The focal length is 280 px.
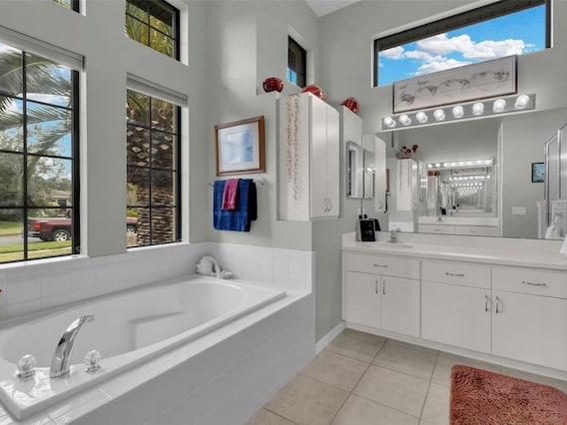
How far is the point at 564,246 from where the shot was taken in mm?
1927

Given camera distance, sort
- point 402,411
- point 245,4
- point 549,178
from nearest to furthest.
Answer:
point 402,411 → point 549,178 → point 245,4

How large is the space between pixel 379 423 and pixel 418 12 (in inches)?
137

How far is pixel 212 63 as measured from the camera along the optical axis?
283 centimetres

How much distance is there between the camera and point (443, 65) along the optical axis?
267 centimetres

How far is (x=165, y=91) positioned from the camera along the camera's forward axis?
2513mm

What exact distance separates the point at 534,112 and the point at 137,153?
3.40m

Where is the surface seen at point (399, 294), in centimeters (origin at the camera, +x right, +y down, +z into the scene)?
(100, 70, 239)

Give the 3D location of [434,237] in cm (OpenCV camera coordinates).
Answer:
(147, 25, 270)

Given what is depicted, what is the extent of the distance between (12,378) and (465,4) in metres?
3.97

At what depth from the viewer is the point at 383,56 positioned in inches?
118

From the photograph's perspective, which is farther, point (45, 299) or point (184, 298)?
point (184, 298)

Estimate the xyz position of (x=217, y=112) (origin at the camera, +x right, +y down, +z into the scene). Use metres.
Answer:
(-0.64, -0.97, 2.80)

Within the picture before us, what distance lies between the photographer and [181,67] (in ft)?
8.60

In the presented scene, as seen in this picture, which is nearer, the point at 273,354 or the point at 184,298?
the point at 273,354

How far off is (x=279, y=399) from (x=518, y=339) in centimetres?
171

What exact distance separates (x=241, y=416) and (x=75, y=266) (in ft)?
4.72

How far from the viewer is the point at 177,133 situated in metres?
2.74

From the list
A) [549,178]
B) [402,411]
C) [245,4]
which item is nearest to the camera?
[402,411]

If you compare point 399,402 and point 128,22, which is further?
point 128,22

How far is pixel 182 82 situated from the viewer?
8.63 feet

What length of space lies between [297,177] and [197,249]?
4.08ft

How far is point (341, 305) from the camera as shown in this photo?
270 centimetres
